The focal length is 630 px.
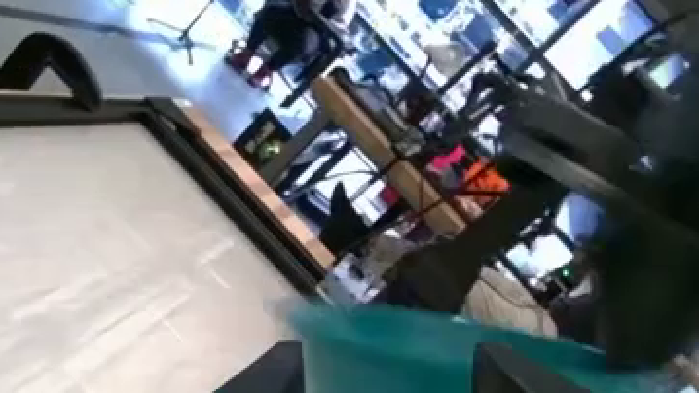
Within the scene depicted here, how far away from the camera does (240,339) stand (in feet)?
1.95

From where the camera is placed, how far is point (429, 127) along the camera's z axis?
275.1 centimetres

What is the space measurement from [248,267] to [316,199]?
2004mm

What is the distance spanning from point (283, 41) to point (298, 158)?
212.3cm

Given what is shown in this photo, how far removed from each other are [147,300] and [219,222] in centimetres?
23.7

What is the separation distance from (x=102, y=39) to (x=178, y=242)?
3218 mm

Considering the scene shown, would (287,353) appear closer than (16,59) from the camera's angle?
Yes

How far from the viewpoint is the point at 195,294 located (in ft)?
1.94

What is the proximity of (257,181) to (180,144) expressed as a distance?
160mm

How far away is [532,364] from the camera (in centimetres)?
9.3

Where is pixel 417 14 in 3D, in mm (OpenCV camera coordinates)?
(441, -1177, 4278)

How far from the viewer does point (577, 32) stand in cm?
445.7

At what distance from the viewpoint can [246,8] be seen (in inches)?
176.59

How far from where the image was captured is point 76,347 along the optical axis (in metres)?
0.42

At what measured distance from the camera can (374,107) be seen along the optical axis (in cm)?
242.8

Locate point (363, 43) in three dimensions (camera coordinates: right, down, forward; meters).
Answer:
(0.085, -0.999, 4.303)

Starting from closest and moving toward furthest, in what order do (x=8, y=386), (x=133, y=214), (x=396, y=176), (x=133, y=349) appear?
(x=8, y=386), (x=133, y=349), (x=133, y=214), (x=396, y=176)

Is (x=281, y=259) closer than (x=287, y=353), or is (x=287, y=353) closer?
(x=287, y=353)

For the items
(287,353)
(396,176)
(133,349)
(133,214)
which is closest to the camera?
(287,353)

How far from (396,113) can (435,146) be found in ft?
0.69

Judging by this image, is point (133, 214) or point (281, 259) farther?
point (281, 259)

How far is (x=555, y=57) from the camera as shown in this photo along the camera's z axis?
14.596 ft

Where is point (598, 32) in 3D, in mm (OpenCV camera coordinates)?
(1683, -1101, 4440)
